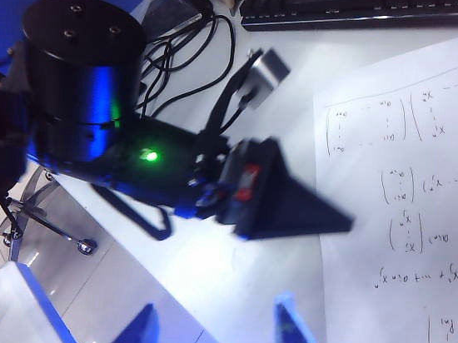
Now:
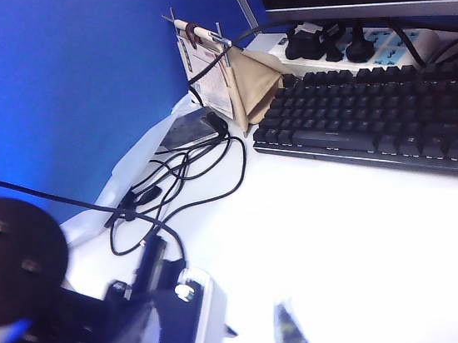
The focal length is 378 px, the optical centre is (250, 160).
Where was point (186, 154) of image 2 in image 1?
[168, 43]
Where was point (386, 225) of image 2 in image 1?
[395, 92]
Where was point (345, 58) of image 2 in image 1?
out of view
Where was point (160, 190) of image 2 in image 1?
[144, 85]
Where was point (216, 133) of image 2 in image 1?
[200, 14]
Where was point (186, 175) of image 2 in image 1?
[171, 66]
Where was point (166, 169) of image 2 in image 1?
[148, 62]
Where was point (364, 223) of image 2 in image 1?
[369, 93]
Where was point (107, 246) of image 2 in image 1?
hidden
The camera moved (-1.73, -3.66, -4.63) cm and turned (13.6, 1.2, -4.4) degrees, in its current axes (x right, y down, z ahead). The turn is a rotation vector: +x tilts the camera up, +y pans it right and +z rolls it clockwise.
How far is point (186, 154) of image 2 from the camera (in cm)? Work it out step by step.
Same point in image 1: (168, 43)
Lens distortion: small
Without the rotation = (168, 43) rotated by (-13.6, -1.2, 4.4) degrees = (169, 130)
Shift in y = 130 - 154 = -24 px
Pixels from centre = 130 - 160 = -30 px
Depth = (focal length * move down - pixels from centre * move ahead) / shift = (378 * (-3.66) - (-30) * (-4.63)) / (-24) = (-1383.48 - 138.9) / (-24) = -1522.38 / (-24) = 63.4 cm
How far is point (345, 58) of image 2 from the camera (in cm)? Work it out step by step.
Same point in image 1: out of view, so can't triangulate
Depth by eye: about 56.8 cm
